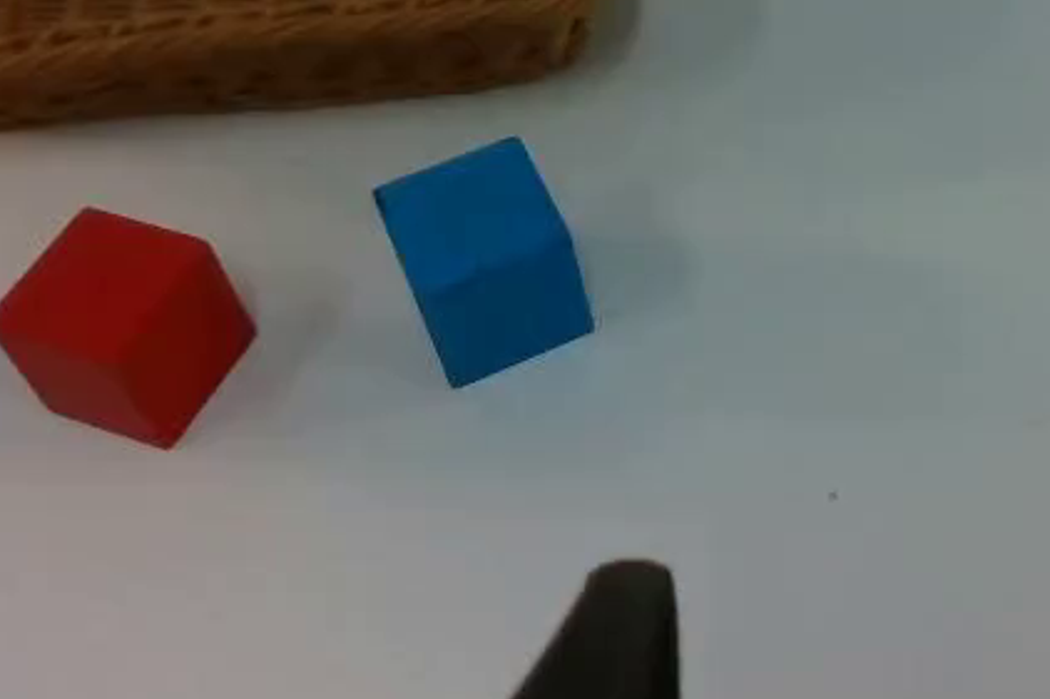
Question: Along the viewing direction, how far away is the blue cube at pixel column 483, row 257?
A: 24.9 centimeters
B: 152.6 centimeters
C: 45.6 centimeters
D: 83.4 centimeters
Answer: C

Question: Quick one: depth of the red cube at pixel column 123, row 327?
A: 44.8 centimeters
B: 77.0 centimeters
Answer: A

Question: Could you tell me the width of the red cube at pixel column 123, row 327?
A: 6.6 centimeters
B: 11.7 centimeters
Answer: A

